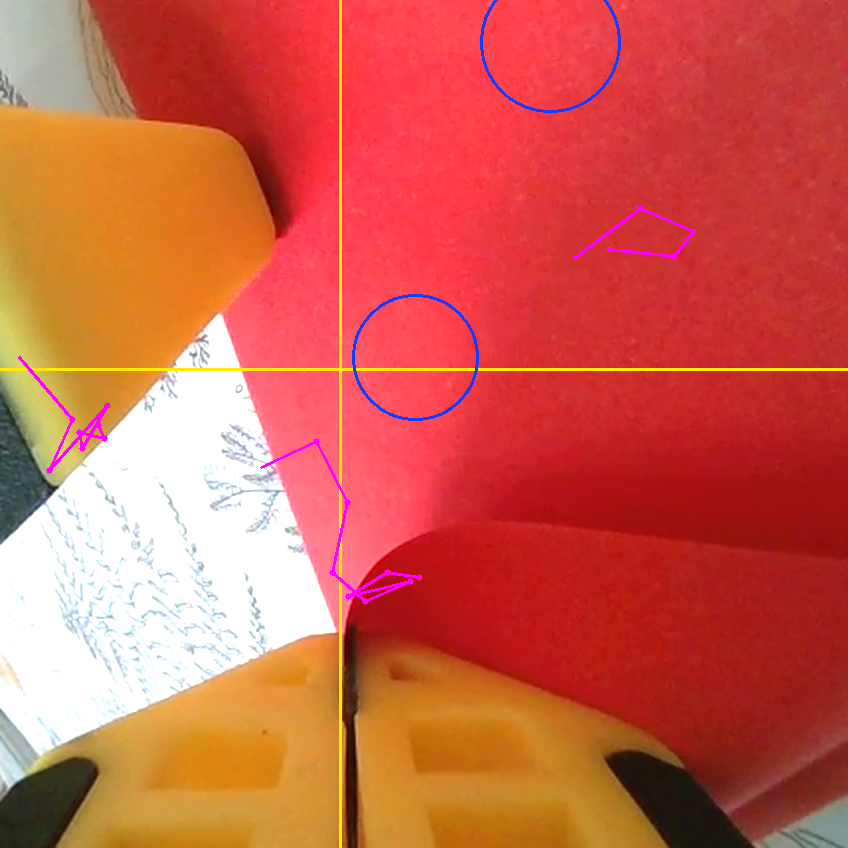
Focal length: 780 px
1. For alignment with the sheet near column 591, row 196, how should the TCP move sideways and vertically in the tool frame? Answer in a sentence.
Move 1.9 cm to the right and 5.8 cm up to align with the sheet near column 591, row 196.
